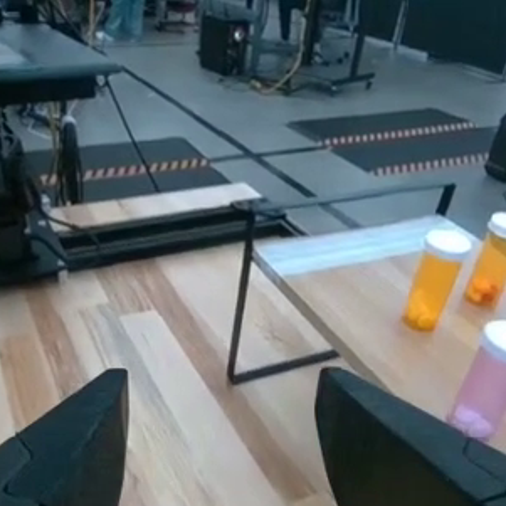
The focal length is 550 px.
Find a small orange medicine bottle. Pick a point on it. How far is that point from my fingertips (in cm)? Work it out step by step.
Where the fingertips would meet: pixel (227, 391), depth ≈ 10.9 cm
Small orange medicine bottle: pixel (448, 244), depth ≈ 32.5 cm
Forward = object depth - fingertip depth = 32.5 - 10.9 = 21.6 cm
Right of the fingertips ≈ 15.3 cm
Down from the fingertips ≈ -5.1 cm
Total distance = √(forward² + right² + down²) = √(21.6² + 15.3² + (-5.1)²) = 27.0 cm
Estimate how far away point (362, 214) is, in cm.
270.6
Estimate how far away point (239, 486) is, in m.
0.424
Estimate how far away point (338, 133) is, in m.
3.660
